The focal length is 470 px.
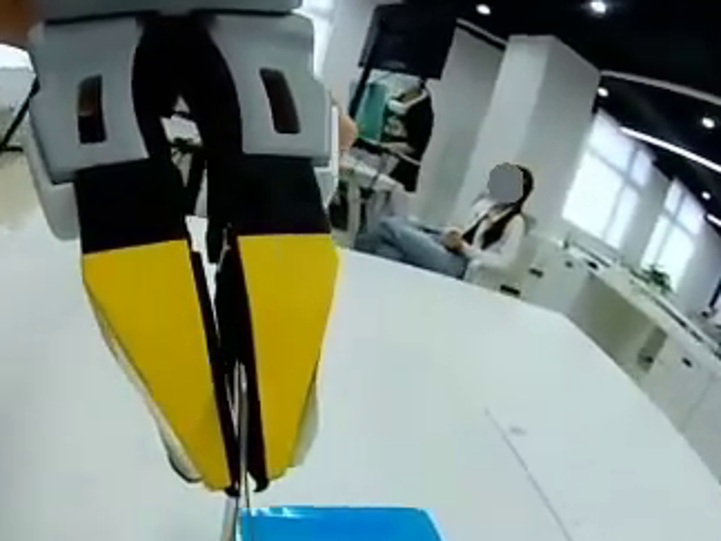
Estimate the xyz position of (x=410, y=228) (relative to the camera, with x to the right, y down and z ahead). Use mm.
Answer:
(255, -216, 2366)

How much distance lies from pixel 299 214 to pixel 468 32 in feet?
16.882

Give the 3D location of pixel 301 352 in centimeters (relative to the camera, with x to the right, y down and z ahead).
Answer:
(-1.1, 1.5, 8.6)

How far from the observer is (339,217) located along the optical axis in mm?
2506

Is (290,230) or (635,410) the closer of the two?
(290,230)

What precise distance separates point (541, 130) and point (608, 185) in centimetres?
163.0

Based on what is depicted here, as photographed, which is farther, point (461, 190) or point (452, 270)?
point (461, 190)

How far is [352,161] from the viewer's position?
2319 mm

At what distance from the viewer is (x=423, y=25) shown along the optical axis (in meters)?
1.768

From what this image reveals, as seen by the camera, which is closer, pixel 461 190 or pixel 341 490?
pixel 341 490

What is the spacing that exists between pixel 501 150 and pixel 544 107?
23.38 inches

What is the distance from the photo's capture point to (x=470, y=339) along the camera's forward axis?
698mm

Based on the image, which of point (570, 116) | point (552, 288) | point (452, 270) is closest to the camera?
point (452, 270)

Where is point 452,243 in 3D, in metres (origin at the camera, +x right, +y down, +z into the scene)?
(0.469, -0.146, 2.363)

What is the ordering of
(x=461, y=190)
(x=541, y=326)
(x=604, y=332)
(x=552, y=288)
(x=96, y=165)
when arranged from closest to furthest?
(x=96, y=165), (x=541, y=326), (x=604, y=332), (x=552, y=288), (x=461, y=190)

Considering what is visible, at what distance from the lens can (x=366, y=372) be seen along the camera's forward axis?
0.480 meters

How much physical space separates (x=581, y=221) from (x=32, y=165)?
5570mm

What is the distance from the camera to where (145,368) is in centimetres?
7.3

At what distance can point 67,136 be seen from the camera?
0.285 feet

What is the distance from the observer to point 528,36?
12.971 feet

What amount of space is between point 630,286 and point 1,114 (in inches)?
214.49

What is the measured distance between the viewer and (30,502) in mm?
191

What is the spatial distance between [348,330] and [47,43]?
484 mm
